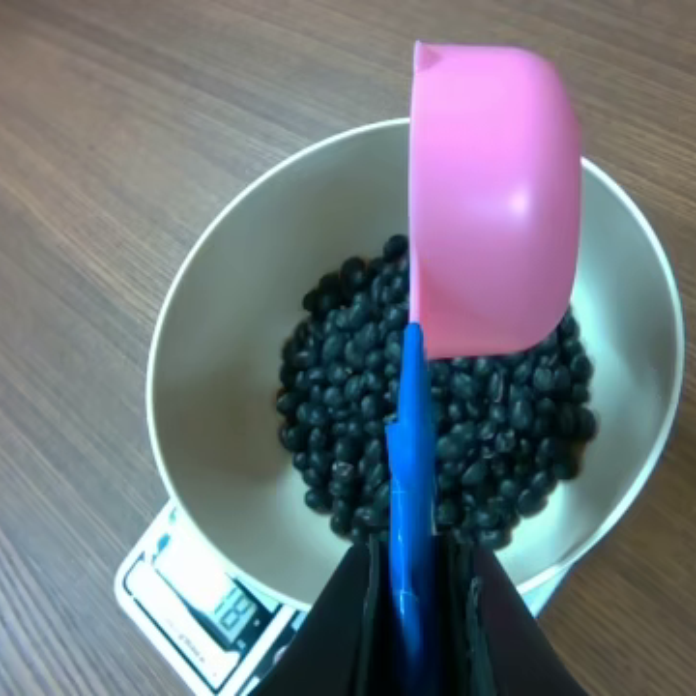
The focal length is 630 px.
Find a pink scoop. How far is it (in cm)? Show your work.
Position in the image: (493, 124)
Endpoints: (410, 200), (579, 200)
Span in the image = 579 - 410 = 169 px
Real span ≈ 3.4 cm
Distance = focal length × real span / span in the image = 630 × 3.4 / 169 = 12.7 cm
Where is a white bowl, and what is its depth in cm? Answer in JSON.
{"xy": [318, 215], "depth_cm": 24.7}
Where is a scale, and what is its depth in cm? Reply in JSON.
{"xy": [219, 627], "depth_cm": 25.5}
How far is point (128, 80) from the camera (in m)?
0.43
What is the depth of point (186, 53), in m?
0.43
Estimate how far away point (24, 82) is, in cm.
45.7
